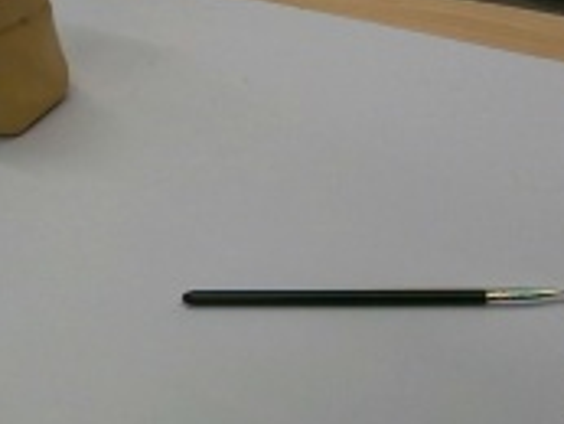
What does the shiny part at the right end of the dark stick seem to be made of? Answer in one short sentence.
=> It seems to be made of metal.
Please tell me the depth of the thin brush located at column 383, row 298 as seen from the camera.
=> 27.4 centimetres
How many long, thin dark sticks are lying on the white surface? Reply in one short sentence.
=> There is one long, thin dark stick.
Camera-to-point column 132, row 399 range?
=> 24.2 centimetres
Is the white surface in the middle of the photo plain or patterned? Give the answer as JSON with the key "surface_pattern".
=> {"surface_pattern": "plain"}
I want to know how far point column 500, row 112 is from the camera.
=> 37.0 centimetres
